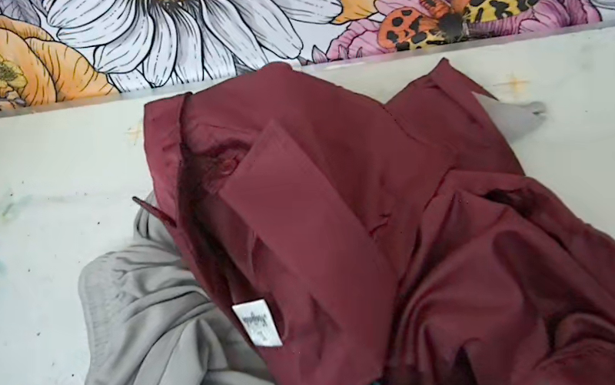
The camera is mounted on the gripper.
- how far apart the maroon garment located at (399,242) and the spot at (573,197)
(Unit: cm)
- 17.2 centimeters.
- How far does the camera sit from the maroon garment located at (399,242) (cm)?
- 30.2 centimeters.
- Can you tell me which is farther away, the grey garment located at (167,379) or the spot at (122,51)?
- The spot at (122,51).
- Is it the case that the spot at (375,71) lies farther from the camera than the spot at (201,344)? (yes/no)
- Yes.
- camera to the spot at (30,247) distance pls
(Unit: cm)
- 49.1 centimeters.
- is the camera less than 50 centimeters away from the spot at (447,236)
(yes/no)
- Yes.
